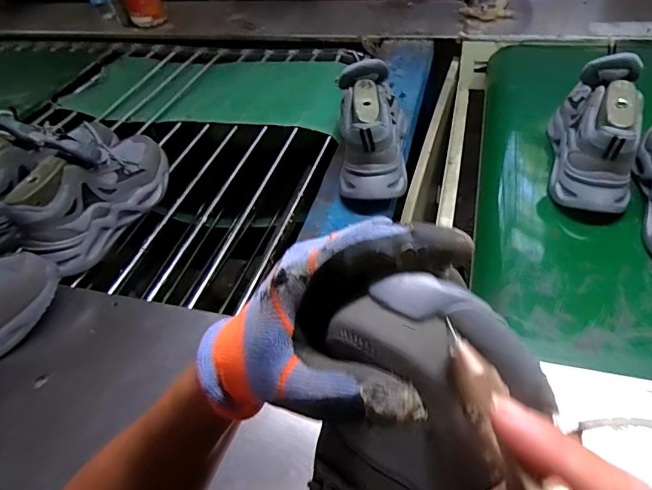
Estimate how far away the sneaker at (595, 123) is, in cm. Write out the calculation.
Opposite edges: (604, 55), (594, 213)
True size across the line of sight ≈ 24.0 cm
Size in the image = √((604 − 594)² + (213 − 55)²) = 158 px
Focal length ≈ 430 px
Distance = focal length × true size ÷ size in the image = 430 × 24.0 ÷ 158 = 65.3 cm
